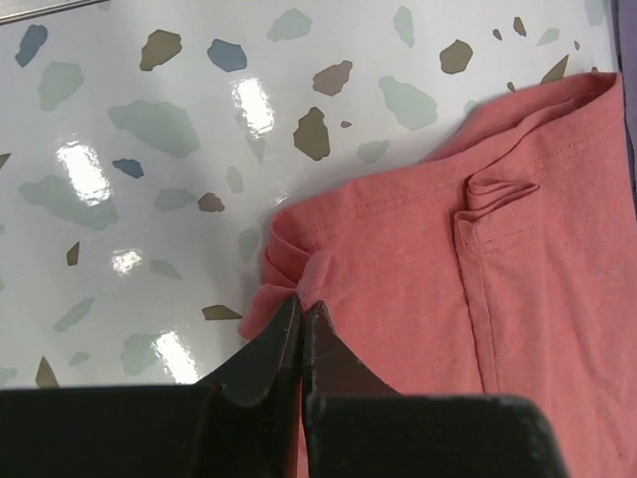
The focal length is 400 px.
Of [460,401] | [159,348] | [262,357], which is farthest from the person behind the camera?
[159,348]

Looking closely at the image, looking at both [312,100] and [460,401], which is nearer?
[460,401]

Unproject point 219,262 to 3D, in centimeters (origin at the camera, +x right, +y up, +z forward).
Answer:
(-4.5, -1.1, 17.9)

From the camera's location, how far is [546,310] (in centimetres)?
22.3

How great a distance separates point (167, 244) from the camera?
172 millimetres

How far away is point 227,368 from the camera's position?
8.3cm

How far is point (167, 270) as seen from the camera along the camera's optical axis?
174 mm

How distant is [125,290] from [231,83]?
9.8 cm

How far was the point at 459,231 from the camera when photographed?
199mm

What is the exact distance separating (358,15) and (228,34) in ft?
0.190

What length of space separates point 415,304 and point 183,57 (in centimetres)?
16.0

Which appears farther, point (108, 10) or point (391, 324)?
point (391, 324)

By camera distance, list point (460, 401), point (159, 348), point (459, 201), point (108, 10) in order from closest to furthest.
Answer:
point (460, 401) < point (108, 10) < point (159, 348) < point (459, 201)

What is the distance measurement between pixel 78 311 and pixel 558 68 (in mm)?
262

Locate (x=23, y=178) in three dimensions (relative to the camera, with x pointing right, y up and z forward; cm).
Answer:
(-11.3, 2.3, 15.2)

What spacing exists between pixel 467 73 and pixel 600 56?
8.6 centimetres

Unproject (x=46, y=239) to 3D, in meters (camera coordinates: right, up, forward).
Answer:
(-0.108, 0.000, 0.159)

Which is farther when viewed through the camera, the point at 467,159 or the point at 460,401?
the point at 467,159

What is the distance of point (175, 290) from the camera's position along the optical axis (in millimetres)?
176

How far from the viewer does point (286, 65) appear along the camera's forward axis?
0.170 meters

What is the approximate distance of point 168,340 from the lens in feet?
0.590

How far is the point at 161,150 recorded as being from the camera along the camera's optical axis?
0.536 feet

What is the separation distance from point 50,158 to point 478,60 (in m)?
0.196
